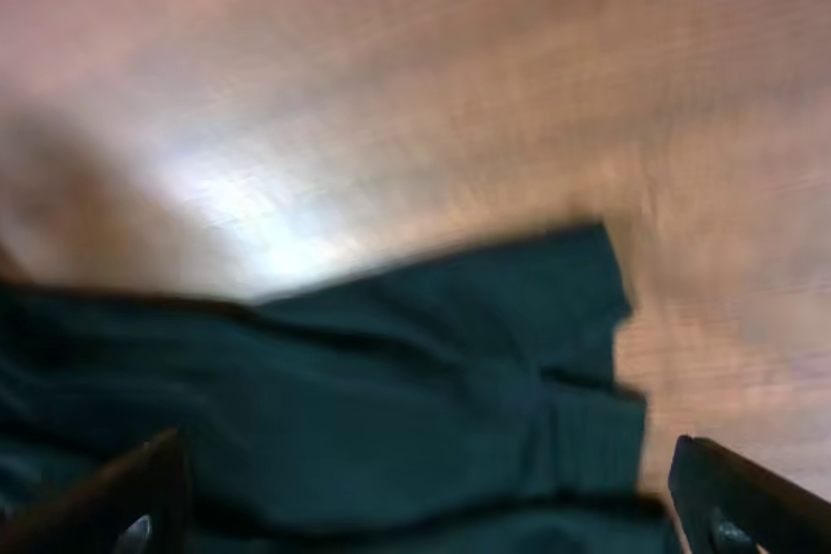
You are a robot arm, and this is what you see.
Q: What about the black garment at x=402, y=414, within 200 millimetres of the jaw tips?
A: Yes.
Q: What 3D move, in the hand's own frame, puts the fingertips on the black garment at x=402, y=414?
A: Left: 18 millimetres, then down: 75 millimetres, then forward: 101 millimetres.
